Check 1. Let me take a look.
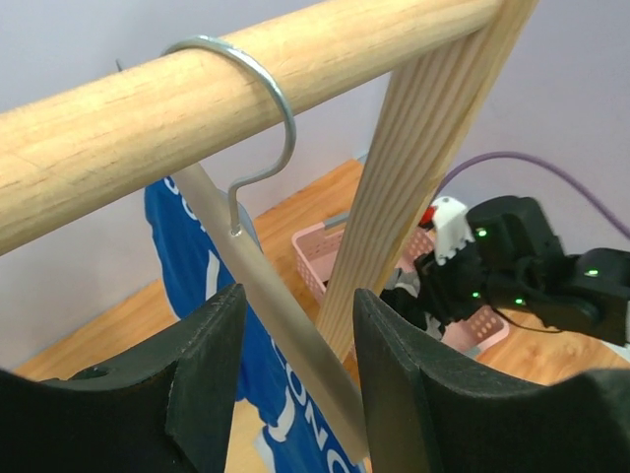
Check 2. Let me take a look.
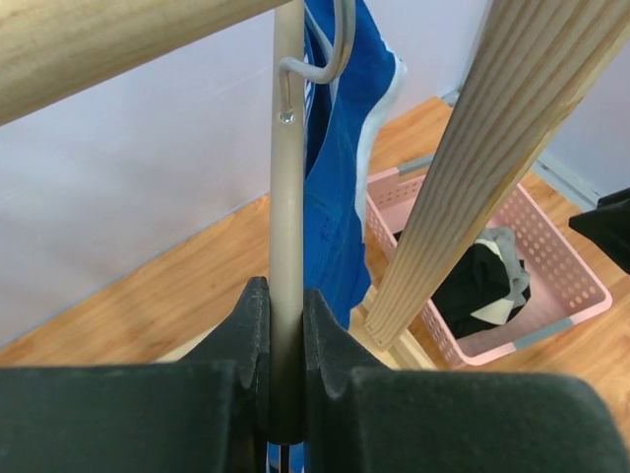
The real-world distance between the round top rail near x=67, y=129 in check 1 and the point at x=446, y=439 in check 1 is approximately 9.2 cm.
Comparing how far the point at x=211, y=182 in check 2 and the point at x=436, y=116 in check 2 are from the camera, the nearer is the point at x=211, y=182 in check 2.
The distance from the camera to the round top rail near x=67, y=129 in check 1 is 8.9 cm.
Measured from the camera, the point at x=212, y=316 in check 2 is 61.3 cm away.
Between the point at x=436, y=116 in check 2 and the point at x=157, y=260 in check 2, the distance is 55.9 cm.
